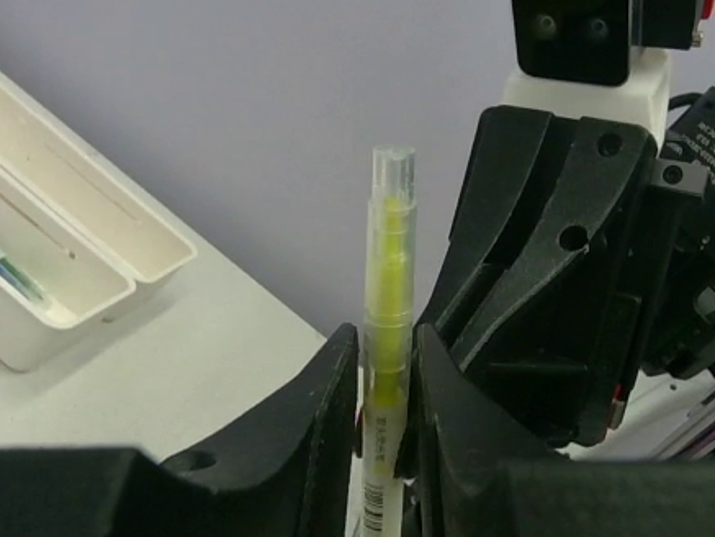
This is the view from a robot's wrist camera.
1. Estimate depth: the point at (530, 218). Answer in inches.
about 7.7 in
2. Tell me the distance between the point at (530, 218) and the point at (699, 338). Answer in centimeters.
about 15.7 cm
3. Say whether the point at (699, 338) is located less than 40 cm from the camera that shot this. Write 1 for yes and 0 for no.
1
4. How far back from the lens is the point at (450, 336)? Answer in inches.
about 6.7 in
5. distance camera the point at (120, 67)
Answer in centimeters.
about 77.4 cm
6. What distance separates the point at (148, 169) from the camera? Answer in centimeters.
about 80.3 cm
